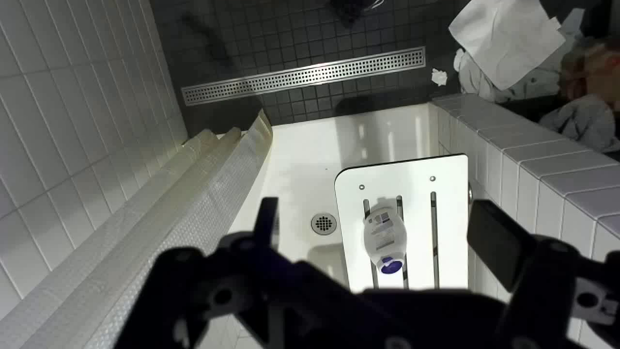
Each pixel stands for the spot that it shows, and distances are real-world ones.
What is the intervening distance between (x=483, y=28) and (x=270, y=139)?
0.85 metres

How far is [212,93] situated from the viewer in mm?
1375

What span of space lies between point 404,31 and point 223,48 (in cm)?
66.0

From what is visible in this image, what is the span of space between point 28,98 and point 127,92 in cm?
36.2

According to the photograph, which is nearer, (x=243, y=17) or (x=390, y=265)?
(x=390, y=265)

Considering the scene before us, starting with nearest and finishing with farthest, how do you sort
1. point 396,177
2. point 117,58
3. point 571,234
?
point 571,234
point 396,177
point 117,58

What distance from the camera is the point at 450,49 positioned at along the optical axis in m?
1.29

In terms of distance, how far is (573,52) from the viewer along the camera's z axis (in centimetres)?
118.3

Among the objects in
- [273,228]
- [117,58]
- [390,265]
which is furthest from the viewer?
[117,58]

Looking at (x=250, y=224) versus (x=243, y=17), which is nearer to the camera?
(x=243, y=17)

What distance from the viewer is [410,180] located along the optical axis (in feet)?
3.05

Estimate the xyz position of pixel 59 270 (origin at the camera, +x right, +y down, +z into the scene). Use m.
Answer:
(-0.426, 0.163, 0.601)

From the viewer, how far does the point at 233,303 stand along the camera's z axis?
11.5cm

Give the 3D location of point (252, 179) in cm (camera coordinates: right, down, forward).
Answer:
(-17.5, 1.4, 106.9)

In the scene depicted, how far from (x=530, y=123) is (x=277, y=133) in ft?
2.83

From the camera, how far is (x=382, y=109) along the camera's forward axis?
137.6 centimetres

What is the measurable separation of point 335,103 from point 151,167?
0.70 m

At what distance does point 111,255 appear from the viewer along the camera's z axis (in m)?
0.61

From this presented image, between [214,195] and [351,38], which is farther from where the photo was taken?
[351,38]

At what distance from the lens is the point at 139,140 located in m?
1.09

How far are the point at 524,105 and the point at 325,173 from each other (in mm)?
770

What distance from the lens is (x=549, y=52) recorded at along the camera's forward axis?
1.23m

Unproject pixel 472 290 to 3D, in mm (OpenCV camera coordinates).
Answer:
(493, 353, 1079)
